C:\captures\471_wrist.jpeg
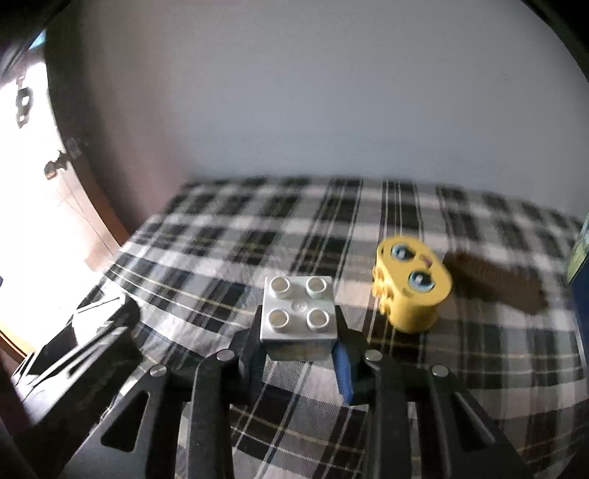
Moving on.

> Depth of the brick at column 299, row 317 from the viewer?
about 3 inches
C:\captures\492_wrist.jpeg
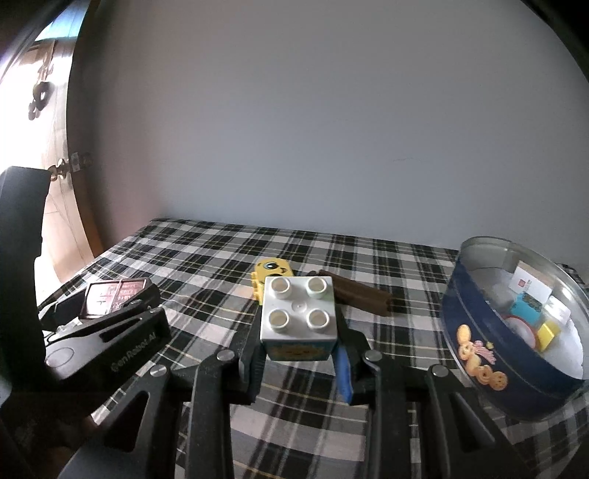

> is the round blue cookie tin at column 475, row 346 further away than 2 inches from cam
yes
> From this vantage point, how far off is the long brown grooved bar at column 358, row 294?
about 9 inches
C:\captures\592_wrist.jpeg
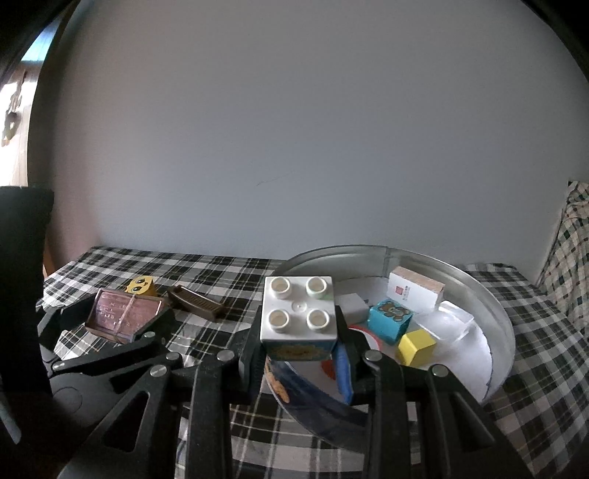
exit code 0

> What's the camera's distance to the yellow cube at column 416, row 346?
about 7 inches
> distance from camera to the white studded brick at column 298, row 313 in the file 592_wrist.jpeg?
about 4 inches
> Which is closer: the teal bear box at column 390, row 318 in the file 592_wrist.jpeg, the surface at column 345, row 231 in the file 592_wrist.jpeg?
the teal bear box at column 390, row 318 in the file 592_wrist.jpeg
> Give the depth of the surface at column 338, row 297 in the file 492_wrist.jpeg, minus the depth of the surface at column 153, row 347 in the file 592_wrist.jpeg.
6 inches
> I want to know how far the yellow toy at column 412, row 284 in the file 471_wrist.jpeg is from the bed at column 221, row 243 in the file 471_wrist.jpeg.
about 7 inches
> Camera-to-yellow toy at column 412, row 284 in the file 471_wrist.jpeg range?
about 5 inches
